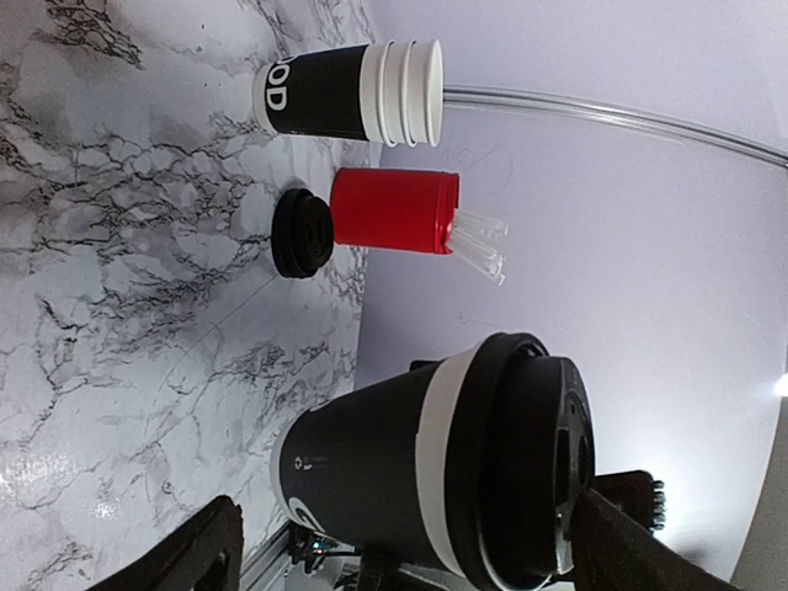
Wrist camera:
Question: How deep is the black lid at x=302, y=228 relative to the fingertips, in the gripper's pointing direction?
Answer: 0.304 metres

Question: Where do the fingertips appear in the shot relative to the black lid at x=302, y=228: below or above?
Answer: Below

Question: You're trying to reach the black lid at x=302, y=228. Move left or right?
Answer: Left

